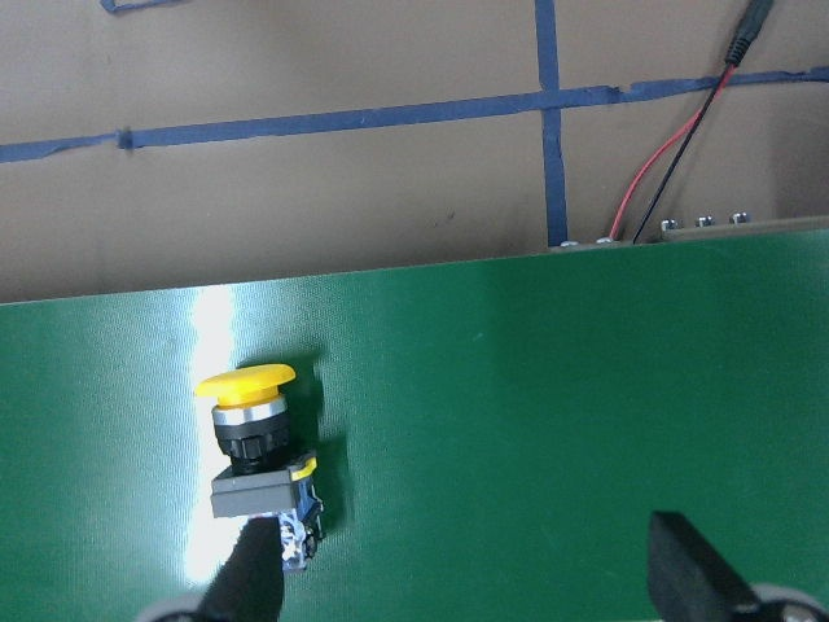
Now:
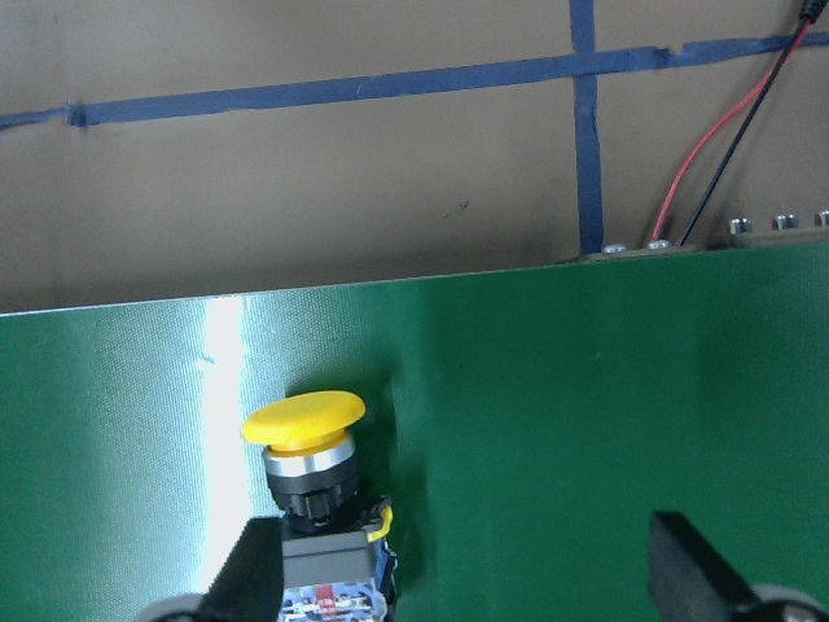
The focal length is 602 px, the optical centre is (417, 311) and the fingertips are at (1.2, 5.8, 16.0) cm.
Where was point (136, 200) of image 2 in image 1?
[170, 210]
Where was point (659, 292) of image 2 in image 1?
[604, 278]
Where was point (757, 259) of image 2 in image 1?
[686, 252]
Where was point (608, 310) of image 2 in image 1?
[562, 293]
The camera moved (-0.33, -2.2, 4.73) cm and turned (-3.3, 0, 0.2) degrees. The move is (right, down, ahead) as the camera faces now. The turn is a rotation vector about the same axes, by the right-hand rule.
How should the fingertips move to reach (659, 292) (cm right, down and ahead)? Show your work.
Same point in image 1: (604, 278)
Lens distortion: small
With the camera's turn undone = (604, 278) rotated by (3.3, 0, -0.2) degrees = (605, 242)
Parallax in x = 605 − 659 = -54 px
Pixels from centre = 605 − 417 = 188 px
Depth = (focal length × move right − pixels from centre × move ahead) / parallax = (602 × (-0.33) − 188 × 4.73) / (-54) = (-198.66 − 889.24) / (-54) = -1087.9 / (-54) = 20.1 cm
Right of the camera = (x − centre x) × depth / focal length = (659 − 417) × 20.1 / 602 = 8.1 cm
Down from the camera = (y − centre y) × depth / focal length = (292 − 311) × 20.1 / 602 = -0.6 cm
Offset = (right, down, depth) − fingertips = (8.1, -0.6, 20.1) − (1.2, 5.8, 16.0) = (6.9, -6.4, 4.1) cm
Would closing now pinch that exact spot? no
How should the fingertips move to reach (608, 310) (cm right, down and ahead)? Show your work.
Same point in image 1: (562, 293)
Lens distortion: small
With the camera's turn undone = (562, 293) rotated by (3.3, 0, -0.2) degrees = (562, 258)
Parallax in y = 258 − 310 = -52 px
Pixels from centre = 258 − 311 = -53 px
Depth = (focal length × move down − pixels from centre × move ahead) / parallax = (602 × (-2.2) − (-53) × 4.73) / (-52) = (-1324.4 − (-250.69)) / (-52) = -1073.71 / (-52) = 20.6 cm
Right of the camera = (x − centre x) × depth / focal length = (608 − 417) × 20.6 / 602 = 6.5 cm
Down from the camera = (y − centre y) × depth / focal length = (310 − 311) × 20.6 / 602 = 0.0 cm
Offset = (right, down, depth) − fingertips = (6.5, 0.0, 20.6) − (1.2, 5.8, 16.0) = (5.3, -5.8, 4.6) cm
Would closing now pinch that exact spot? no
